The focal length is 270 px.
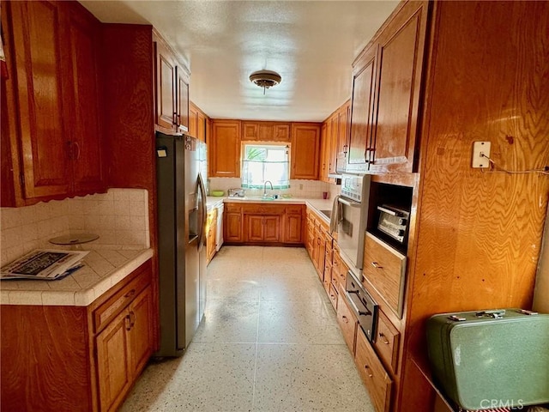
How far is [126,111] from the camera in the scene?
184cm

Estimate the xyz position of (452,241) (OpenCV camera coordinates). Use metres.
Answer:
(0.84, 0.17, 1.29)

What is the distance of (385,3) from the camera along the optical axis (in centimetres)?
145

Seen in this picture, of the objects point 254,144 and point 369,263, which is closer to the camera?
point 369,263

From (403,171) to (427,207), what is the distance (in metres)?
0.22

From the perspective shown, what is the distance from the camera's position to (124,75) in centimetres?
182

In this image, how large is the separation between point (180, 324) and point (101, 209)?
1029 mm

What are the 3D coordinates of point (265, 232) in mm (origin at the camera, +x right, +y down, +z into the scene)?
(-163, 472, 4906)

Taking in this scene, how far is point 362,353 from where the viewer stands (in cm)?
184

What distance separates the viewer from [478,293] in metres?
1.34

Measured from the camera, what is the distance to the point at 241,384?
1.86 metres

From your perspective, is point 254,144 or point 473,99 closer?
point 473,99

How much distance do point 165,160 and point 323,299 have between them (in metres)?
2.25

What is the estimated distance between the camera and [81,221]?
1.96m

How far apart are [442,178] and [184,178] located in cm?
160

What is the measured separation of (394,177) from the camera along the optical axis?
1488 mm

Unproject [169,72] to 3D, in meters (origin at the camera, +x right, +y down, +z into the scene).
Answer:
(-0.82, -1.04, 2.12)

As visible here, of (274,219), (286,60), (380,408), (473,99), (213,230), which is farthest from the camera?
(274,219)

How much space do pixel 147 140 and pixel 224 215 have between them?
3050 millimetres

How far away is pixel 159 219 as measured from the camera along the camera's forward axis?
197 centimetres

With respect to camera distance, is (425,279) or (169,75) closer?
(425,279)

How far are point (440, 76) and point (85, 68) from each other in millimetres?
1947

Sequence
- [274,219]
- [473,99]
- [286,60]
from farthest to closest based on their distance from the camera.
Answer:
[274,219] → [286,60] → [473,99]
